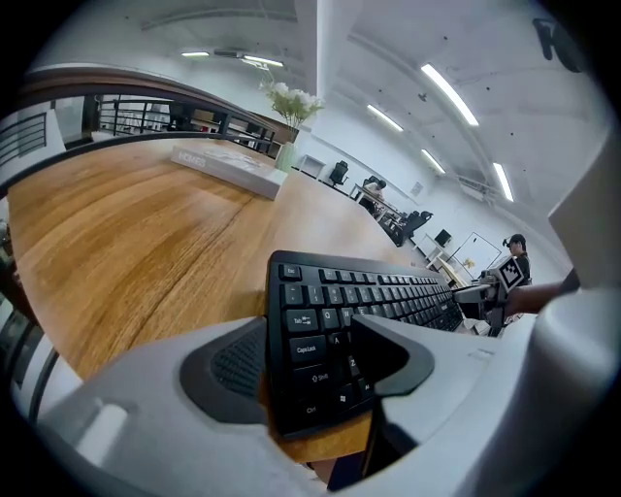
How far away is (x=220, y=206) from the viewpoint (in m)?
0.208

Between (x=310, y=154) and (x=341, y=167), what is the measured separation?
3.941ft

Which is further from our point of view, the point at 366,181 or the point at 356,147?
the point at 356,147

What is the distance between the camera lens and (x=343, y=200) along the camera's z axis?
73.8 centimetres

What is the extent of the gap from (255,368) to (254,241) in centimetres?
15.0

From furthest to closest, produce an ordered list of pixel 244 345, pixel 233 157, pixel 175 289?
pixel 233 157
pixel 175 289
pixel 244 345

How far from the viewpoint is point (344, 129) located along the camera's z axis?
4.249 m

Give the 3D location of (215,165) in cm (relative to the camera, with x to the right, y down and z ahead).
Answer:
(-20.0, -17.6, 26.0)

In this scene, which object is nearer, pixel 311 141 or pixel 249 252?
pixel 249 252

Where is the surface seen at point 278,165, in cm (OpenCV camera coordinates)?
(-10.0, -27.3, 44.7)

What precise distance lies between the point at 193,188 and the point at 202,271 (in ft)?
0.593

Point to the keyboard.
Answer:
(374, 297)

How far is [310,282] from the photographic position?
11.2 cm

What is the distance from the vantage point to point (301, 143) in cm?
464.1

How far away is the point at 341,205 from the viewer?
2.014 feet

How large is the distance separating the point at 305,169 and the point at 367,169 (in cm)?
235.3

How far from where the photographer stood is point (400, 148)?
4298 millimetres

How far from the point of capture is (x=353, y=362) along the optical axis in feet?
0.281
